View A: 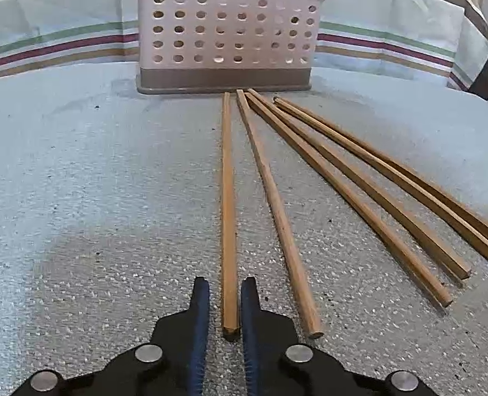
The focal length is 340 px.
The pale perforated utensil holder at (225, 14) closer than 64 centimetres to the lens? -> yes
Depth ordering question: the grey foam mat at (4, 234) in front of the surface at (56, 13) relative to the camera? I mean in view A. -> yes
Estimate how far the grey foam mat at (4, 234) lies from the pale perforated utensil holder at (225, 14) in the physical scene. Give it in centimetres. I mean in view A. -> about 25.6 centimetres
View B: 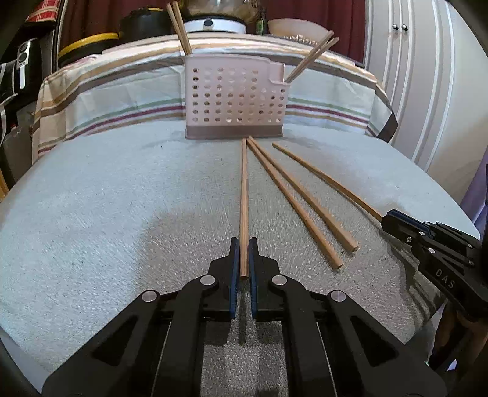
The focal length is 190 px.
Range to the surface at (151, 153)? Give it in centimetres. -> about 25.4 centimetres
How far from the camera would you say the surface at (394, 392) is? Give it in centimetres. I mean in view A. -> about 5.6 centimetres
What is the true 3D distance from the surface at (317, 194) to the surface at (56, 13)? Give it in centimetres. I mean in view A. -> about 46.9 centimetres
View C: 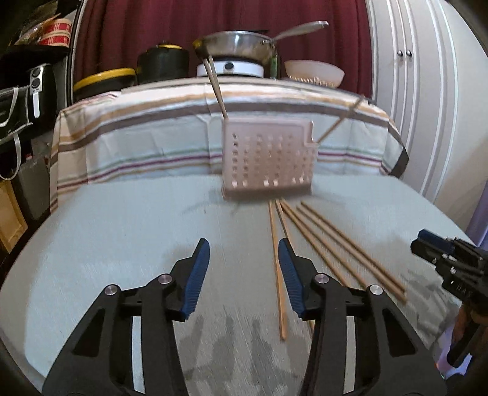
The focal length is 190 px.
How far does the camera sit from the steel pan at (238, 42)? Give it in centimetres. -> about 45.5 centimetres
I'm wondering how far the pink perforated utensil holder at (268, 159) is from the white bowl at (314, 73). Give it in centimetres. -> about 44.2 centimetres
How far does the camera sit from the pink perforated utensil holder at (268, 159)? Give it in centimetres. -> about 32.0 centimetres
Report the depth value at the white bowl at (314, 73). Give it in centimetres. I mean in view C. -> about 50.3 centimetres
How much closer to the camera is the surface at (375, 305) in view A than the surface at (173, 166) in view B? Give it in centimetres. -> 9.2 centimetres
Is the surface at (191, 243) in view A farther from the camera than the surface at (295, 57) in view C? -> no
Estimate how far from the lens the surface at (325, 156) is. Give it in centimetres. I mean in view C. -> about 55.1 centimetres
